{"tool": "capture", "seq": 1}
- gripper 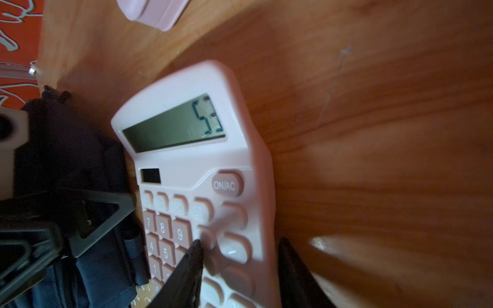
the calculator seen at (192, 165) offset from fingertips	0.024 metres to the left, 0.039 metres up, 0.016 metres forward
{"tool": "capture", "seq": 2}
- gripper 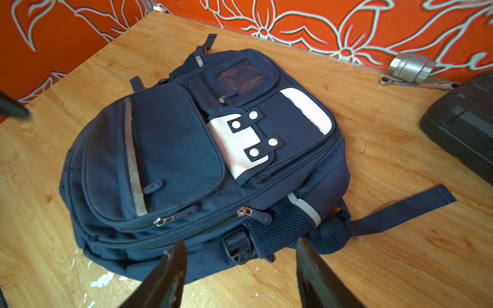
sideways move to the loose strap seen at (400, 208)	0.240 metres to the right
